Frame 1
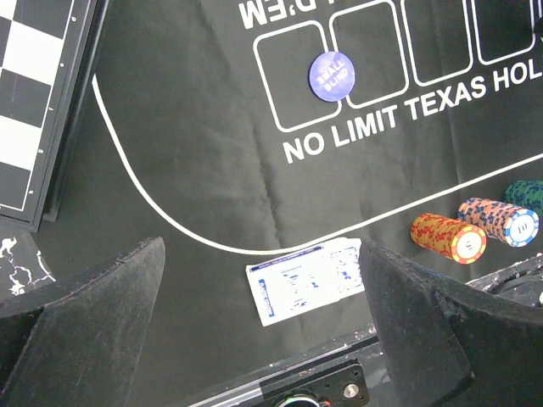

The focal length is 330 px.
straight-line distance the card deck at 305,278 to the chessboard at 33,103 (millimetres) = 296
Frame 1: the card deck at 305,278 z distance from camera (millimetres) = 361
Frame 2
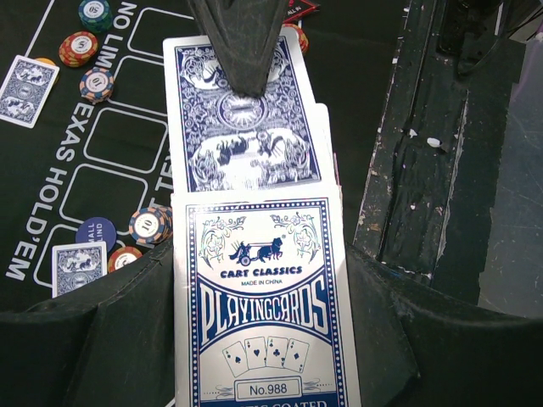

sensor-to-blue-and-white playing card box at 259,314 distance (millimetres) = 116
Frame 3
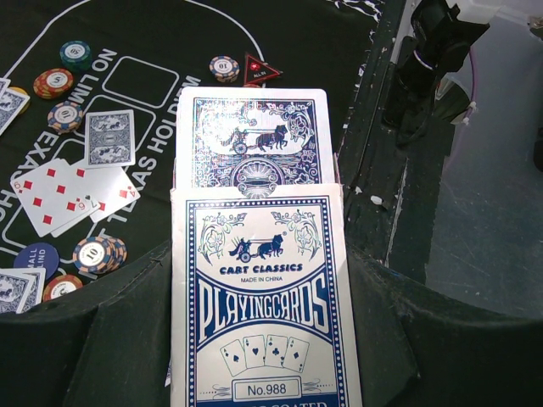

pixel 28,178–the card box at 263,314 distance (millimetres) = 427
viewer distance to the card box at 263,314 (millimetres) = 113
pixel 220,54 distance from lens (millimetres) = 522
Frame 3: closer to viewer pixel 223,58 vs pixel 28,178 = pixel 28,178
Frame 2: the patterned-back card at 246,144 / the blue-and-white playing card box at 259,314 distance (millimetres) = 66
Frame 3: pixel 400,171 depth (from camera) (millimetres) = 487
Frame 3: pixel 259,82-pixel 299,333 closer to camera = pixel 299,333
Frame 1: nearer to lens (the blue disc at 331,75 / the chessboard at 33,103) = chessboard
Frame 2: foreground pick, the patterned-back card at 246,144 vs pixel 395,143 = patterned-back card at 246,144
